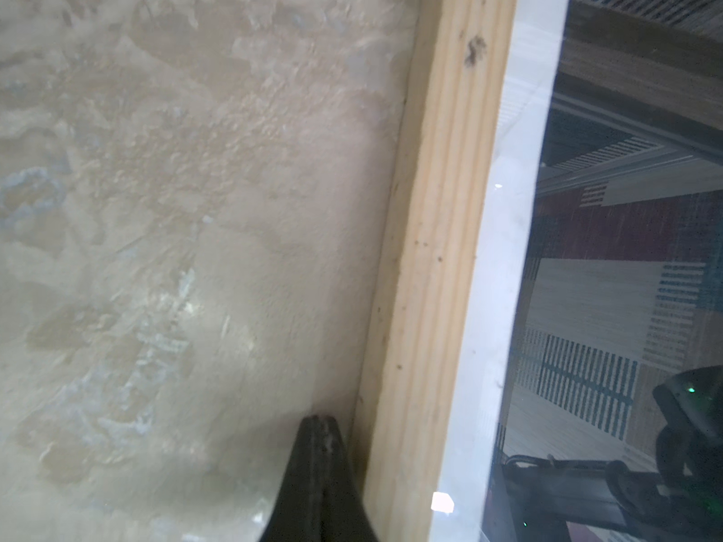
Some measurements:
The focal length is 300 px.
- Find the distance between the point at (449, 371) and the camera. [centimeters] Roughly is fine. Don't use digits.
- Nine centimetres
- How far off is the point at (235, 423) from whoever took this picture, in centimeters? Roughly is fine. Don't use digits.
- Nine centimetres
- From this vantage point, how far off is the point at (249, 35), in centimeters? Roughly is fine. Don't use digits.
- Nine centimetres
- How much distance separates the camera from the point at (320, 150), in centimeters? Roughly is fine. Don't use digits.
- Nine centimetres
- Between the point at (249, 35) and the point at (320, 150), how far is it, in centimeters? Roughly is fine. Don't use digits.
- Four centimetres
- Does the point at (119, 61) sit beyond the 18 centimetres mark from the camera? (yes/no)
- No
